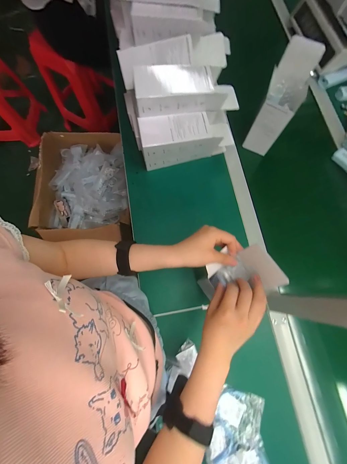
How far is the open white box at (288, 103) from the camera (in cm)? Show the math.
Edges: (308, 38), (259, 154)
Actual span: about 31.2 cm
Span in pixels = sqrt((308 - 259)^2 + (154 - 38)^2) = 126 px
Focal length: about 210 px
Depth = focal length * actual span / span in pixels = 210 * 31.2 / 126 = 52.0 cm
